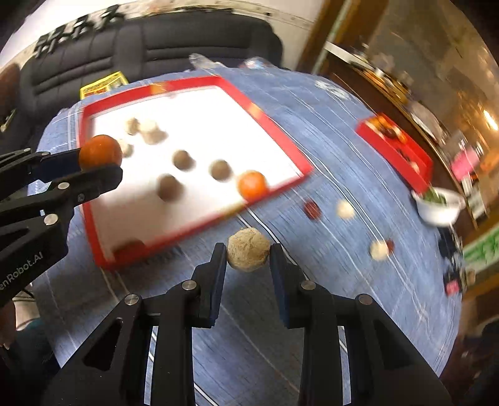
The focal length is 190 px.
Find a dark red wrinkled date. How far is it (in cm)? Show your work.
Location: (311, 207)
Edges: (306, 200), (317, 219)
Size in pixels = sqrt((317 - 306)^2 + (219 - 200)^2) = 22 px
Real size ≈ 2.6 cm
Distance from the camera = focal length * real size / size in pixels = 190 * 2.6 / 22 = 22.5 cm
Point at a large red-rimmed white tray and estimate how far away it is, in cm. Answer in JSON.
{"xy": [206, 119], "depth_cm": 27.0}
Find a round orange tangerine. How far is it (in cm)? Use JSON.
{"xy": [101, 150], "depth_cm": 9.8}
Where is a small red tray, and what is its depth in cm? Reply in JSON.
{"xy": [387, 147], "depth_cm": 34.8}
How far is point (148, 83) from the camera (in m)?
0.285
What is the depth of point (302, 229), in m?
0.215
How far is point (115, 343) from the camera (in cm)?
4.2
